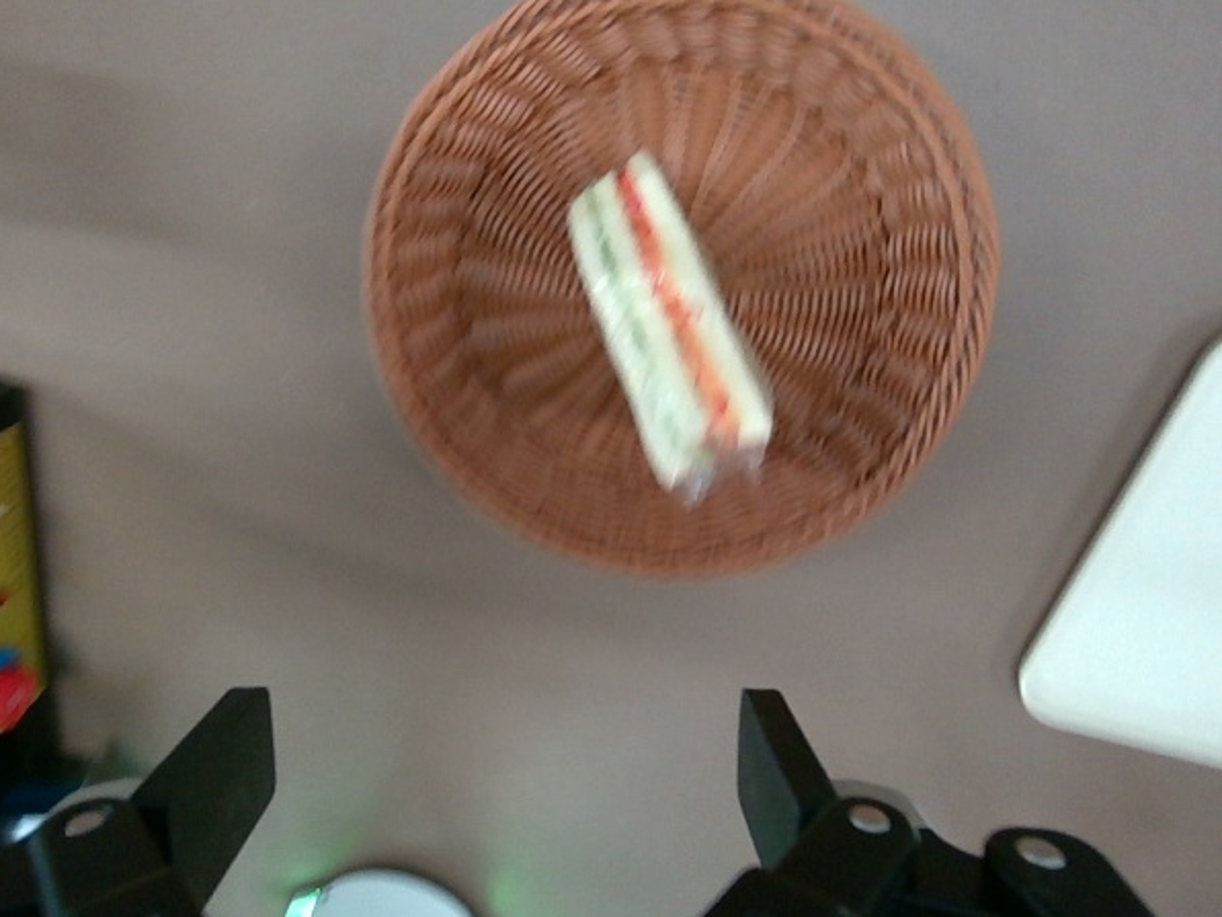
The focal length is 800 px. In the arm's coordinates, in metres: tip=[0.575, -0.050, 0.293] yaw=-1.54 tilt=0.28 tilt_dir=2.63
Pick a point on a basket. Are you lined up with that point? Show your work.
Basket: at (525, 456)
Going straight down, the gripper lands at: (624, 327)
Gap right in the image ~ -0.053 m
Gap up in the image ~ -0.071 m
Image right, in the arm's axes = (cos(yaw), sin(yaw)) = (cos(-1.54), sin(-1.54)) = (0.031, -1.000)
Image up, in the arm's axes = (-sin(yaw), cos(yaw)) = (1.000, 0.031)
Move = gap right * image right + gap up * image up = -0.053 * (0.031, -1.000) + (-0.071) * (1.000, 0.031) = (-0.073, 0.051) m
New position = tip + move = (0.575, -0.050) + (-0.073, 0.051) = (0.502, 0.001) m
Length of the move = sqrt((-0.073)**2 + 0.051**2) = 0.089 m
Lined up (within 0.02 m)? 0.089 >= 0.02, so no
